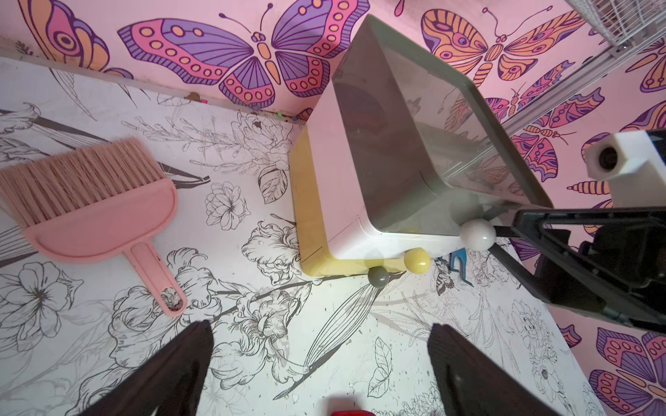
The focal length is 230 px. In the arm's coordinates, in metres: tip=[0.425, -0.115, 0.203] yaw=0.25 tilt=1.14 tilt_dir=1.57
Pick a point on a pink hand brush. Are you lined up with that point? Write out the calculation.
Pink hand brush: pixel (91, 200)
Going straight down, the gripper lands at: (233, 361)
Error right in the image ≈ -0.164 m
Error up in the image ≈ 0.122 m
Image right, in the arm's axes = (cos(yaw), sin(yaw)) = (cos(0.25), sin(0.25)) = (0.969, 0.247)
Image up, in the arm's axes = (-sin(yaw), cos(yaw)) = (-0.247, 0.969)
Move = error right × image right + error up × image up = -0.164 × (0.969, 0.247) + 0.122 × (-0.247, 0.969) = (-0.189, 0.078) m
Goal = tip + move = (0.425, -0.115) + (-0.189, 0.078) = (0.236, -0.037) m
Length of the move = √((-0.189)² + 0.078²) = 0.204 m
Lined up (within 0.02 m)? 0.204 ≥ 0.02, so no
